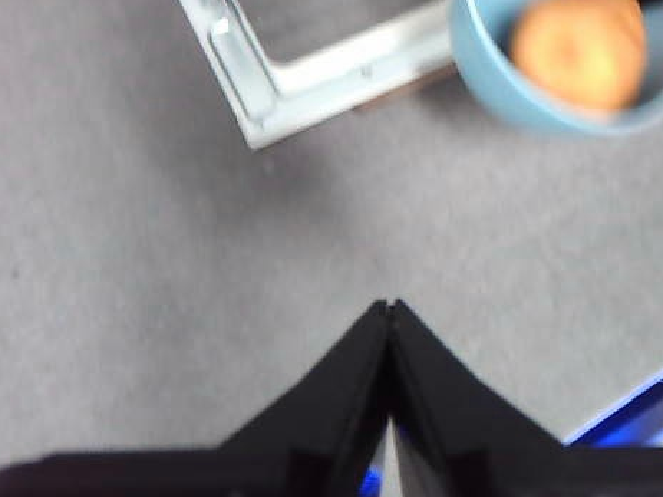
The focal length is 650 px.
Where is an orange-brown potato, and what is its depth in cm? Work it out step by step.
Position in the image: (576, 39)
Edges: (511, 50), (646, 50)
Apparent span = 646 - 511 = 135 px
True span ~ 7.2 cm
Distance from the camera = focal length * true span / apparent span = 650 * 7.2 / 135 = 34.7 cm
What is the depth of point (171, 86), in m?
0.451
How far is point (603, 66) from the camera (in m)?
0.339
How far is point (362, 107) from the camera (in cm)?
45.1
